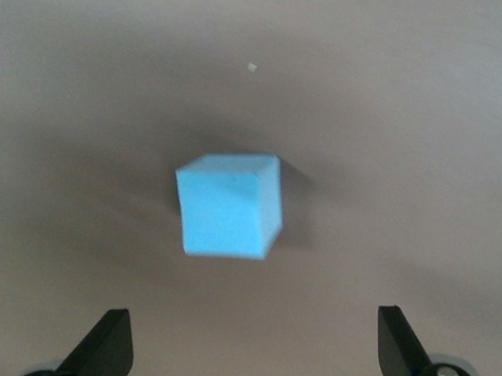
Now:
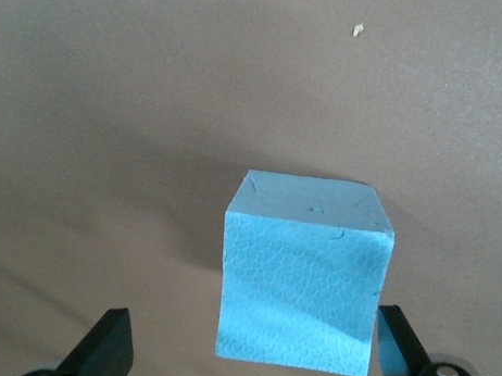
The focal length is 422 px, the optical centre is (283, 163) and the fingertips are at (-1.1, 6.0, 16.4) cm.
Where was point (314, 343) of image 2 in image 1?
[232, 239]
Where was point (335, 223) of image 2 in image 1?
[232, 173]
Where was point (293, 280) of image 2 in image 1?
[216, 206]
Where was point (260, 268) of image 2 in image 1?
[198, 202]
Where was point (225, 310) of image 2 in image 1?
[186, 227]
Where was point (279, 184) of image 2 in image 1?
[217, 159]
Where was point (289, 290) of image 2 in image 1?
[214, 211]
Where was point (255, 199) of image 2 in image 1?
[197, 166]
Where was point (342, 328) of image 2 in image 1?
[245, 229]
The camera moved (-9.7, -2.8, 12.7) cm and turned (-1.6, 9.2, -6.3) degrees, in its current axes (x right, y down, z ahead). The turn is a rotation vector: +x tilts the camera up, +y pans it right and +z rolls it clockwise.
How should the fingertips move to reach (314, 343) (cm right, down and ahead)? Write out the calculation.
In image 1: (232, 239)
Lens distortion: small
Without the rotation = (232, 239) rotated by (1.6, -9.2, 6.3) degrees = (154, 219)
Disparity in x = 154 - 314 = -160 px
Pixels from centre = 154 - 283 = -129 px
Depth = (focal length * move right - pixels from centre * move ahead) / disparity = (422 * (-9.7) - (-129) * 12.7) / (-160) = (-4093.4 - (-1638.3)) / (-160) = -2455.1 / (-160) = 15.3 cm
Right of the camera = (x - centre x) * depth / focal length = (314 - 283) * 15.3 / 422 = 1.1 cm
Down from the camera = (y - centre y) * depth / focal length = (343 - 163) * 15.3 / 422 = 6.5 cm
Offset = (right, down, depth) - fingertips = (1.1, 6.5, 15.3) - (-1.1, 6.0, 16.4) = (2.2, 0.5, -1.1) cm
If I closed now, would that point be between the fingertips? maybe
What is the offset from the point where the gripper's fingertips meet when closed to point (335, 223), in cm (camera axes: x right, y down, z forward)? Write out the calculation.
In image 1: (232, 173)
Lens distortion: small
Without the rotation = (232, 173) rotated by (1.6, -9.2, 6.3) degrees = (161, 152)
Disparity in x = 161 - 335 = -174 px
Pixels from centre = 161 - 283 = -122 px
Depth = (focal length * move right - pixels from centre * move ahead) / disparity = (422 * (-9.7) - (-122) * 12.7) / (-174) = (-4093.4 - (-1549.4)) / (-174) = -2544 / (-174) = 14.6 cm
Right of the camera = (x - centre x) * depth / focal length = (335 - 283) * 14.6 / 422 = 1.8 cm
Down from the camera = (y - centre y) * depth / focal length = (223 - 163) * 14.6 / 422 = 2.1 cm
Offset = (right, down, depth) - fingertips = (1.8, 2.1, 14.6) - (-1.1, 6.0, 16.4) = (2.9, -3.9, -1.8) cm
If I closed now, would that point be between the fingertips? no
